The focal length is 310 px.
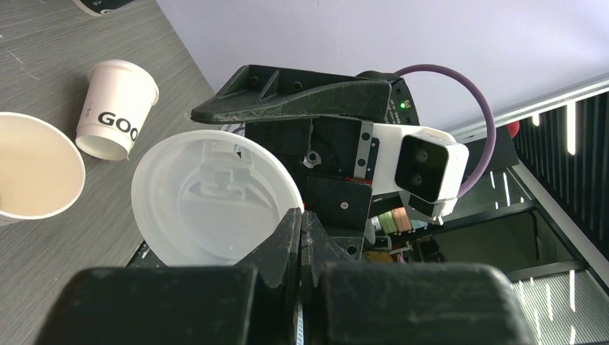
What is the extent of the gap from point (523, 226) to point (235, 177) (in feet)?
17.402

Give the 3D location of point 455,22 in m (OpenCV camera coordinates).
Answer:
(0.335, -0.336, 0.682)

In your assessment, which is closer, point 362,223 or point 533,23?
point 362,223

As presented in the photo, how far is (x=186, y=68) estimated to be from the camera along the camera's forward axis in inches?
27.30

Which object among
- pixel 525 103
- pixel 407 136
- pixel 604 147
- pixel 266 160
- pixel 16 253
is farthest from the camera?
pixel 604 147

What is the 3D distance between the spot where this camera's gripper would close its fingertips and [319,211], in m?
0.094

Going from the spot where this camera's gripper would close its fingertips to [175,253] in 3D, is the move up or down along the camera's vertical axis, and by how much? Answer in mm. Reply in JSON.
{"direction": "down", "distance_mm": 25}

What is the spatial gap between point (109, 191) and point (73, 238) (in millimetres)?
82

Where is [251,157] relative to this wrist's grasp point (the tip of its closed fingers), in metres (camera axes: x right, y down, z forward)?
(-0.024, -0.027, 0.007)

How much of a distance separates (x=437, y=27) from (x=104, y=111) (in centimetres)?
67.7

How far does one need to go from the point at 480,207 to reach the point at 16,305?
5.289 m

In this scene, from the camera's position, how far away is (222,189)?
16.5 cm

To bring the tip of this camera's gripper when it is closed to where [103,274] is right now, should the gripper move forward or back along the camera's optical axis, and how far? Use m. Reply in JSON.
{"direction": "back", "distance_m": 0.116}

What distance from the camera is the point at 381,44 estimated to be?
0.721 m

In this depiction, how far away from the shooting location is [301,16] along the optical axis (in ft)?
2.295

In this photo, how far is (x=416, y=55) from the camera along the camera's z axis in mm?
731

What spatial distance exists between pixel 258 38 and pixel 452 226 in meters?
4.842

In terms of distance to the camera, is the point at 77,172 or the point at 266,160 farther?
the point at 77,172

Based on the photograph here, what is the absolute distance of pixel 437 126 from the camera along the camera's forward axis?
844 mm

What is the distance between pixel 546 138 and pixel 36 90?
454.3cm

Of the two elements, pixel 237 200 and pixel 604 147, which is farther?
pixel 604 147

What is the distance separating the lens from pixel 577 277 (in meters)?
3.569

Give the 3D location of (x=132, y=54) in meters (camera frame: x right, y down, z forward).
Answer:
(-0.307, -0.215, 0.549)

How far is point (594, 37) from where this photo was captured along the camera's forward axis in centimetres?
67.8

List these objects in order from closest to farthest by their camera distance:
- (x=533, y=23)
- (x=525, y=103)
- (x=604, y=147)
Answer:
(x=533, y=23) → (x=525, y=103) → (x=604, y=147)

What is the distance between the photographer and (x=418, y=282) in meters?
0.033

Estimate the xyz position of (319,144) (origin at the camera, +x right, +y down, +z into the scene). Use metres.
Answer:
(0.011, -0.023, 0.241)
